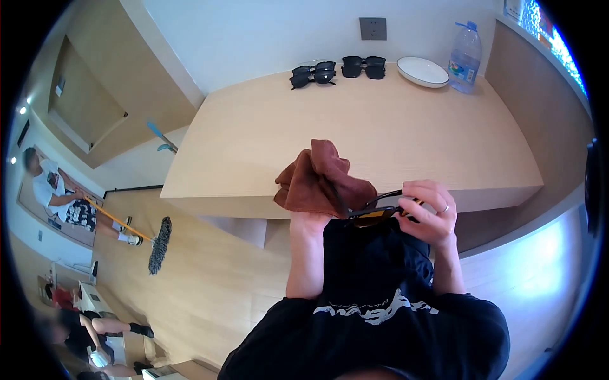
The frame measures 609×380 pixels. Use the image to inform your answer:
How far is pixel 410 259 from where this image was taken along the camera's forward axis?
41.9 cm

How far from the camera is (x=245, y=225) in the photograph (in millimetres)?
847

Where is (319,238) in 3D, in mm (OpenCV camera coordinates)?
(25, 78, 299)

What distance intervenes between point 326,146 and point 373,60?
0.477m

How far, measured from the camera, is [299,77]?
52.7cm

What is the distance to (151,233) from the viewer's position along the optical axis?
55.47 inches

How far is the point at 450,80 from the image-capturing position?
39.9cm

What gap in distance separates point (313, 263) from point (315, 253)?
0.077ft

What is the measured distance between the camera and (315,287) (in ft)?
1.112

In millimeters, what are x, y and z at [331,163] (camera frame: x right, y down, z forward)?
(35, -32, 240)

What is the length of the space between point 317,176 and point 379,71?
1.458 feet

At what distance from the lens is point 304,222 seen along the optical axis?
284mm

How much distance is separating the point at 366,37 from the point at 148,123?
0.909m

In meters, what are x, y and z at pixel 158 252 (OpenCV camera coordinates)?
(-1.201, 0.527, 1.227)

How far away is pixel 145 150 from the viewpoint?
3.546ft

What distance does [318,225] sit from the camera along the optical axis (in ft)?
0.941

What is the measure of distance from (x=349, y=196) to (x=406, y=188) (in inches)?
3.23
